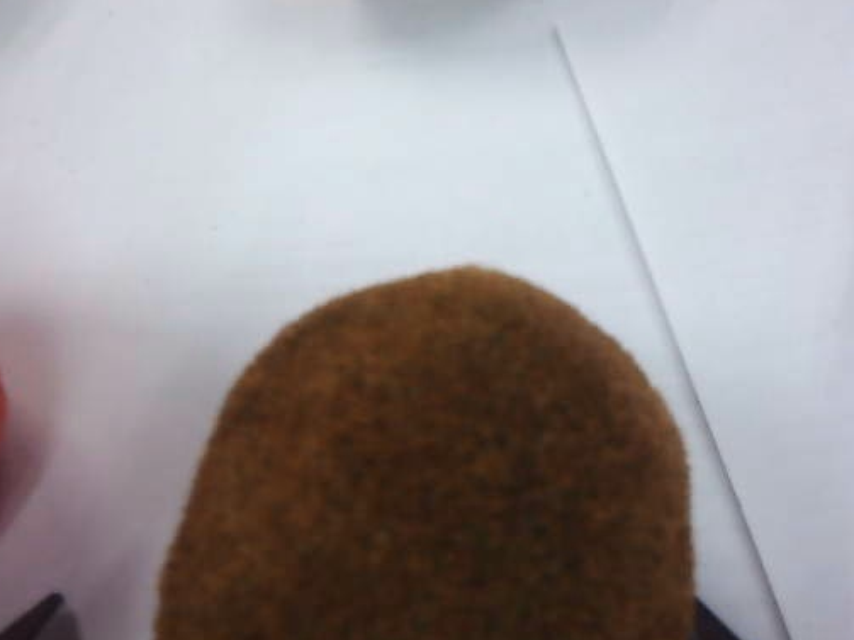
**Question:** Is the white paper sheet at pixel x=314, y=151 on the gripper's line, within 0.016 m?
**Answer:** no

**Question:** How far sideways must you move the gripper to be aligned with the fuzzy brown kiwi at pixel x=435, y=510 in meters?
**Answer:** right by 0.008 m

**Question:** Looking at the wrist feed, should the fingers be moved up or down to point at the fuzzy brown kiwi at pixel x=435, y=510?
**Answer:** up

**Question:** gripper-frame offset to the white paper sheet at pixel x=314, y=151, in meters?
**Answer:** left by 0.021 m, up by 0.023 m, forward by 0.095 m

